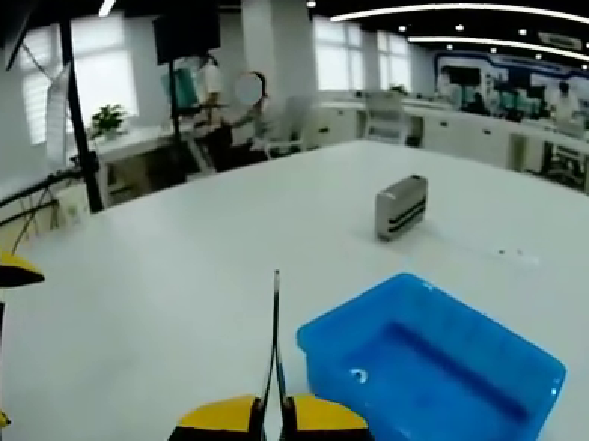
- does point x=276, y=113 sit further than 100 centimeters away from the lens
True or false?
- True.
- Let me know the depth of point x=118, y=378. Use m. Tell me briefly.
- Point x=118, y=378 has a depth from the camera of 0.221 meters.
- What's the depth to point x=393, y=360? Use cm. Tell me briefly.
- Point x=393, y=360 is at a depth of 23.5 centimeters.
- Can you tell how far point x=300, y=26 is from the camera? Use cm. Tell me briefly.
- The camera sees point x=300, y=26 at a depth of 382.5 centimeters.
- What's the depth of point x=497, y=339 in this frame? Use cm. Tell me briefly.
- In camera coordinates, point x=497, y=339 has a depth of 18.9 centimeters.
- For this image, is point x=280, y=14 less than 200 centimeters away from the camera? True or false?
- False.
